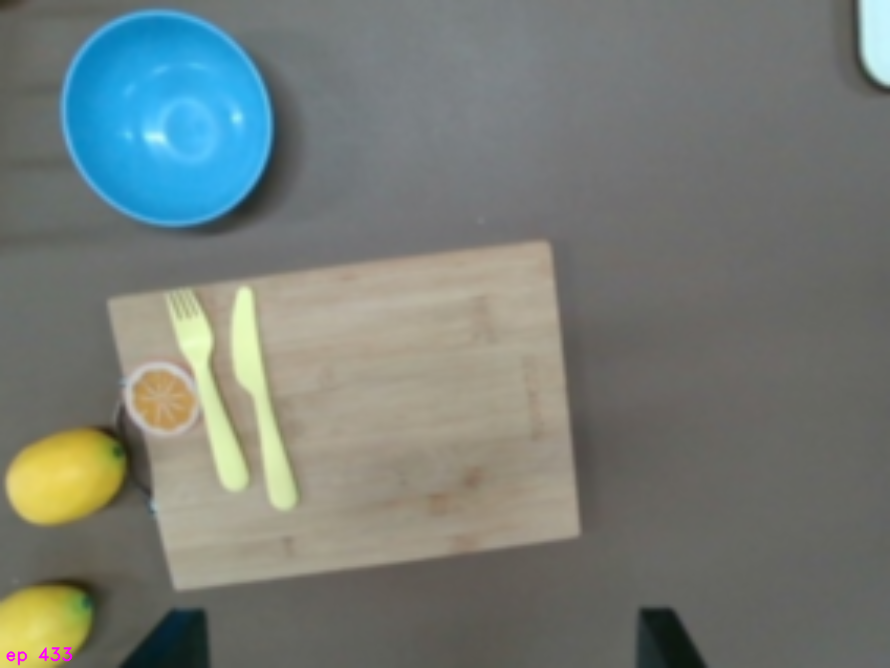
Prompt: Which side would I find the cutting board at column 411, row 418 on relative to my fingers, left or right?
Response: left

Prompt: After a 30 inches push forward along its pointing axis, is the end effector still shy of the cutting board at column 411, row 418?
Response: no

